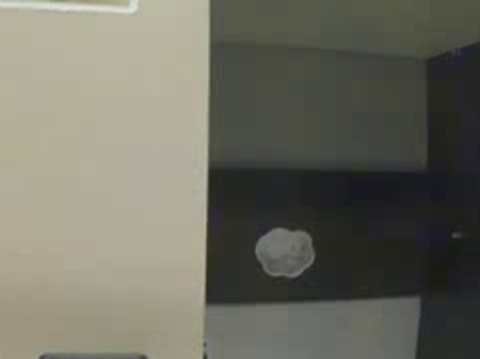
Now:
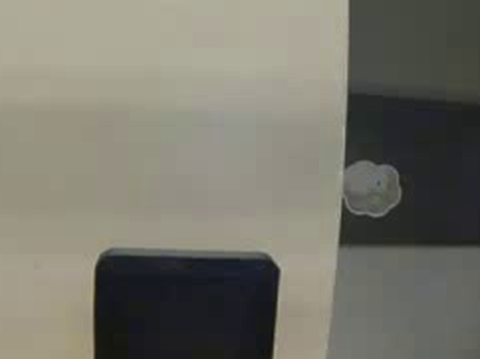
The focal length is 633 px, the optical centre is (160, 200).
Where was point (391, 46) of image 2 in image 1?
[304, 123]
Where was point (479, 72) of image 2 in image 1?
[385, 140]
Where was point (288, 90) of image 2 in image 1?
[164, 230]
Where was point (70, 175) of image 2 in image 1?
[14, 293]
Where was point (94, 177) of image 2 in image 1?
[30, 295]
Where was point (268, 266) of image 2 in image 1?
out of view
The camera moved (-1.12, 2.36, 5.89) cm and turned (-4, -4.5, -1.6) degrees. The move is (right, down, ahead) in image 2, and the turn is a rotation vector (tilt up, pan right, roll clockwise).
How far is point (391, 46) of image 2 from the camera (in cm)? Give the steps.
Match in image 1: (304, 123)
Lens distortion: too large to triangulate
Estimated depth ≈ 40.4 cm
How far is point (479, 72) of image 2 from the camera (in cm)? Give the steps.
Match in image 1: (385, 140)
Lens distortion: too large to triangulate
Estimated depth ≈ 40.8 cm
